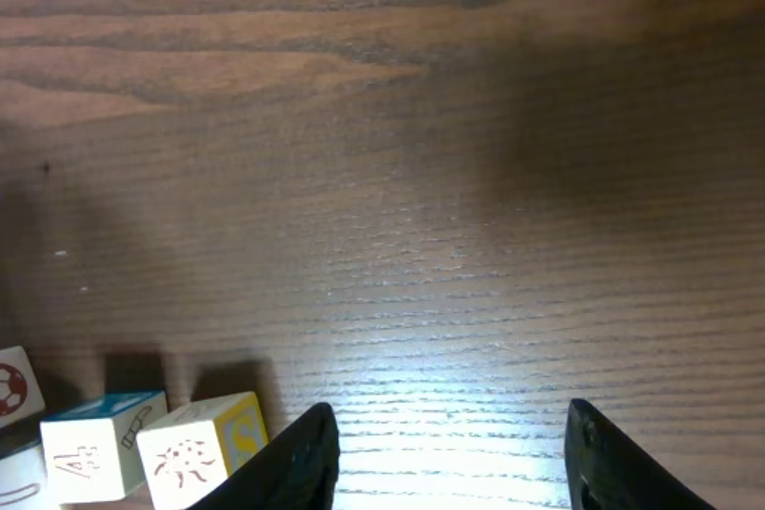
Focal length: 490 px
Input: Would pulling the ladybird block at column 5, row 389 toward the pale block at column 203, row 440 mean dragging it to the left in the image?
Output: No
Input: To lose sight of the pale block at column 203, row 440 as quickly as possible by panning, which way should the camera go, left or right?
Output: Right
